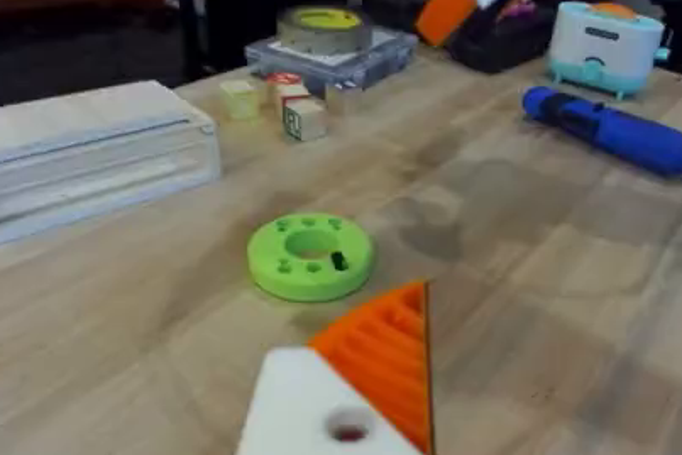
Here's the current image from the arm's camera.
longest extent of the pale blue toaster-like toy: 5.2 inches
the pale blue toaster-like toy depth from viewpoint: 30.2 inches
